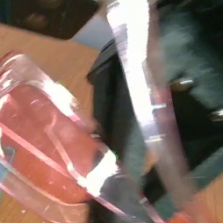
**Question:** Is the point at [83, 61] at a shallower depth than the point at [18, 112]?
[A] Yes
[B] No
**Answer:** B

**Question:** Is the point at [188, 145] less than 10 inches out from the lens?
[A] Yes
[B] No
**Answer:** A

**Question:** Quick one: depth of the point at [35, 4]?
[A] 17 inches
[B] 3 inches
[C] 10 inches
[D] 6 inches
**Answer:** D

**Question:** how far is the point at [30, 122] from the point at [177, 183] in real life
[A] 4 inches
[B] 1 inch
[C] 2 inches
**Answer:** C

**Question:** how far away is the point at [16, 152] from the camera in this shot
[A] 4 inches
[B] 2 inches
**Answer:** A

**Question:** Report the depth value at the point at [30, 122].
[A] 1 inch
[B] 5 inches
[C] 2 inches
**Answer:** B

